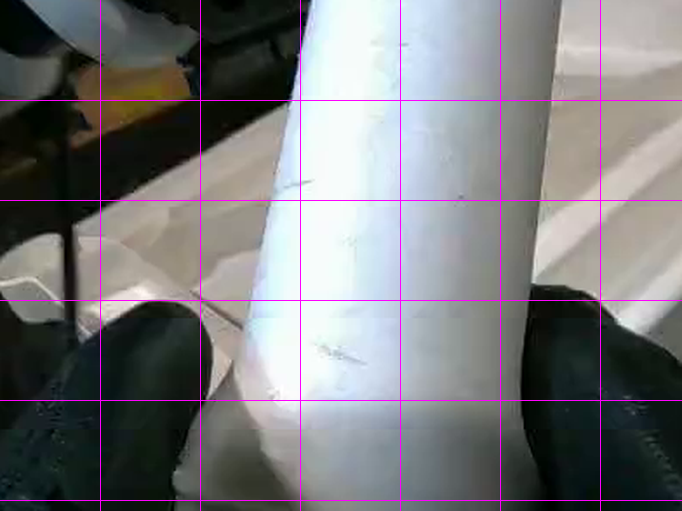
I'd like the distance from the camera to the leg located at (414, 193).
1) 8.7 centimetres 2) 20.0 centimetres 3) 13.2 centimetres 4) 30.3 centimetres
1
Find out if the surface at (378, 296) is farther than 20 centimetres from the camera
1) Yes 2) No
2
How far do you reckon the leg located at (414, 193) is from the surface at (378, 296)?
1.4 centimetres
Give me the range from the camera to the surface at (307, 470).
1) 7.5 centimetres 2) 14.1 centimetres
1
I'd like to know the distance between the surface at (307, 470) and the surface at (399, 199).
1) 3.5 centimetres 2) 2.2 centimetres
1
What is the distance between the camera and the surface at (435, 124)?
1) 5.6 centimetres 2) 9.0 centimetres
2
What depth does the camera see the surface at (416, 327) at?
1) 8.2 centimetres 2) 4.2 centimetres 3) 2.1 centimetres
1
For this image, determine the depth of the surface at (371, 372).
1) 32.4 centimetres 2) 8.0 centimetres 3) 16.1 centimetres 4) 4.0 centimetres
2
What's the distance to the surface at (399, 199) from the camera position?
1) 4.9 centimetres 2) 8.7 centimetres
2
